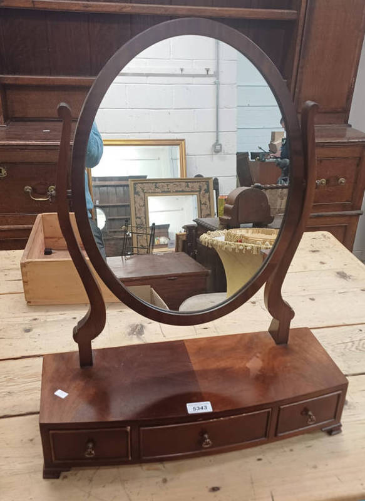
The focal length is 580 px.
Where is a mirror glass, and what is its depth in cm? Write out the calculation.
Position in the image: (187, 172)
Edges: (181, 311), (195, 35)
Size in the image = √((195 − 181)² + (311 − 35)²) = 276 px
True size ≈ 38.0 cm
Distance from the camera = focal length × true size / size in the image = 580 × 38.0 / 276 = 79.9 cm
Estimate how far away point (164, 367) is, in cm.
78.0
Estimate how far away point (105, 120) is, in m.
0.729
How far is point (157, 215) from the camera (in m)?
0.796
